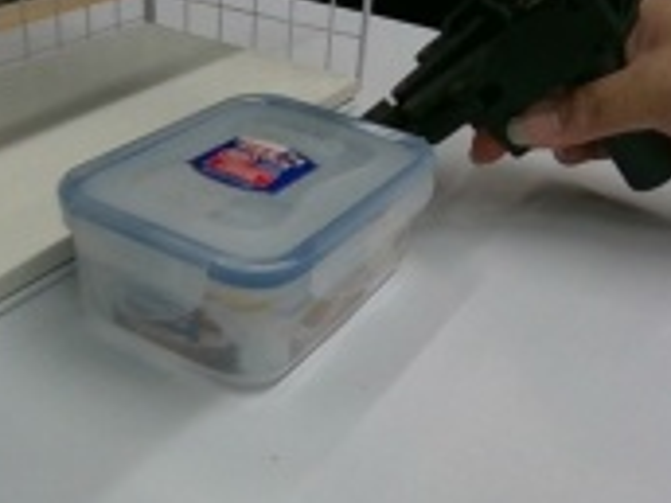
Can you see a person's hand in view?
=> Yes, a hand is holding a black object at the upper right.
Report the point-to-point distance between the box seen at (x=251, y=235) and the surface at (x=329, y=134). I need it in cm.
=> About 8.2 cm.
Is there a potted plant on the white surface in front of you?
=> No, there is no potted plant in view.
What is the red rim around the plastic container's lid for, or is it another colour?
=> The rim is blue, not red.
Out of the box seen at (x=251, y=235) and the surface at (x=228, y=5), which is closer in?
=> The box seen at (x=251, y=235).
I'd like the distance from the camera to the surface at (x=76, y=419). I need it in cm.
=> About 25.0 cm.
